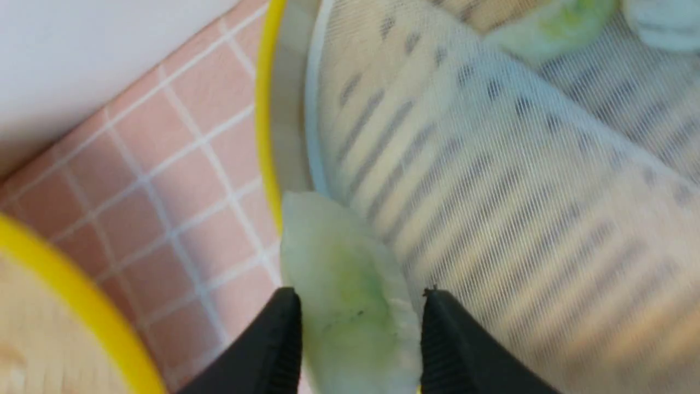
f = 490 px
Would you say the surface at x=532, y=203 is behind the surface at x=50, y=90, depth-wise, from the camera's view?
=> no
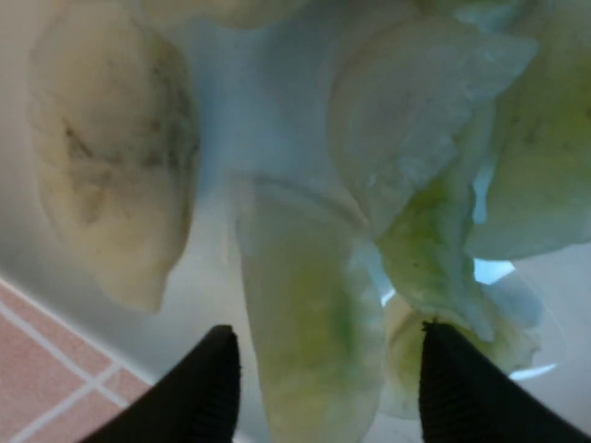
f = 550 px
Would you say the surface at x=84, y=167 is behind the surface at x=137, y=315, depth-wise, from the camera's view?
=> no
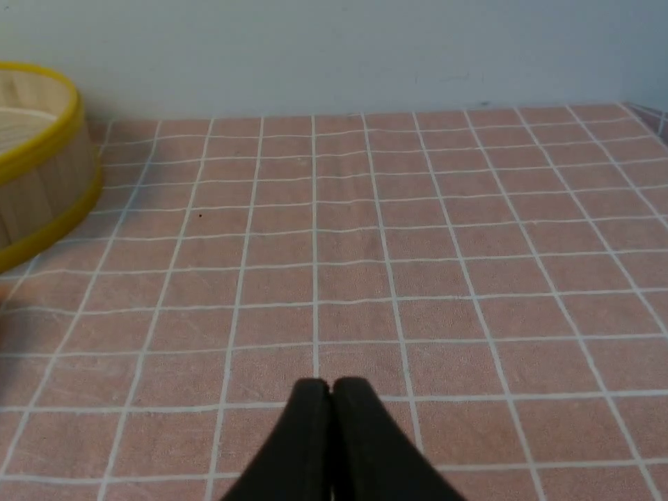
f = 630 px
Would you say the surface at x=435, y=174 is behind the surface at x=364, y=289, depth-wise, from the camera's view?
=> yes
